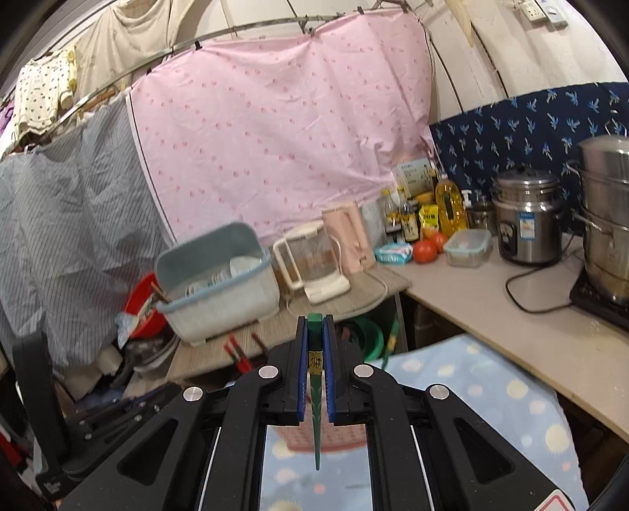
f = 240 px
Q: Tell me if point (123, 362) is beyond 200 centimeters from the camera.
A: no
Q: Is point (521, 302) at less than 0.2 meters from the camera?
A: no
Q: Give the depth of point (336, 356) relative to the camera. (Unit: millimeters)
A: approx. 90 millimeters
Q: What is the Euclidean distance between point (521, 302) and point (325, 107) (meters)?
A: approx. 0.987 meters
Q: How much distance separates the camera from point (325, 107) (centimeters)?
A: approx. 87.7 centimeters
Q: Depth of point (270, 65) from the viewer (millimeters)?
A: approx. 747 millimeters
